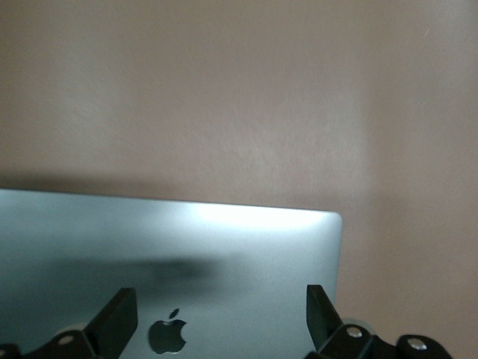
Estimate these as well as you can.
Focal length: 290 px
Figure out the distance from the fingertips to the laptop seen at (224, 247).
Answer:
I estimate 3.2in.
